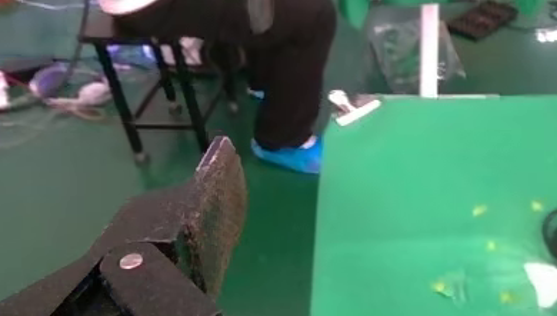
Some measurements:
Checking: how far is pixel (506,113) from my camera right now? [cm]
Roughly 80.6 cm.
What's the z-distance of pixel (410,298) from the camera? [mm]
Maybe 602 mm.
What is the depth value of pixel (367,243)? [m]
The camera is 0.665 m from pixel (367,243).
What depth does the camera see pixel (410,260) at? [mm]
The depth is 637 mm.
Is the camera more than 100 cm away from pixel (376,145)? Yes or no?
no
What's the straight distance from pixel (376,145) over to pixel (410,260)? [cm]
Somewhere around 19.9 cm.
